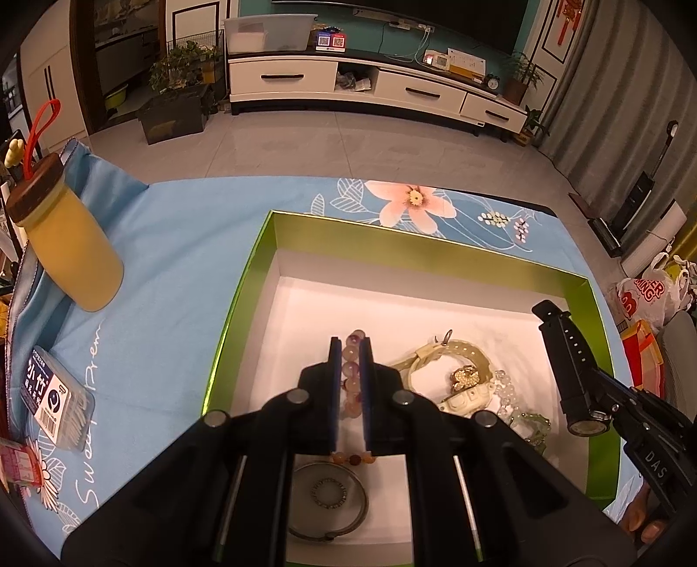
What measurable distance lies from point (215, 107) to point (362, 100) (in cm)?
90.2

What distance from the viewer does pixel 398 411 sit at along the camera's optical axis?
0.07 m

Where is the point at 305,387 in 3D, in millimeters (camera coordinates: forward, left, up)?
(87, 15, -39)

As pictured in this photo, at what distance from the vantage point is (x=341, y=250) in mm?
179

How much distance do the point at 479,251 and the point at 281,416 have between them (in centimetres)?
15.6

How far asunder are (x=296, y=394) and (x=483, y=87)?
2.03 meters

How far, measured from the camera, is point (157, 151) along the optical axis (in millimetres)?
1032

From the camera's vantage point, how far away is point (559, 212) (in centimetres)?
129.2

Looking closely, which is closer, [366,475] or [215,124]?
[366,475]

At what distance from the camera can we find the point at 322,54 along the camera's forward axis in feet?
3.46

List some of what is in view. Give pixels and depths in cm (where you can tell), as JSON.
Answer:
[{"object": "jar", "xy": [69, 244]}, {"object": "box", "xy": [261, 279], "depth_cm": 15.9}, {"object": "black watch", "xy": [570, 375]}]

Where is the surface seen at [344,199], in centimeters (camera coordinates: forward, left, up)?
(27.9, 0.4, 8.2)

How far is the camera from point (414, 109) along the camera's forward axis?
1411 millimetres

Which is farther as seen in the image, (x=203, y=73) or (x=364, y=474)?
(x=203, y=73)

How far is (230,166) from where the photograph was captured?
100.7 centimetres

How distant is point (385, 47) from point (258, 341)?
192.0cm

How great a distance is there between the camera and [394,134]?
136.2cm

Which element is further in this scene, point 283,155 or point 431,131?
point 431,131
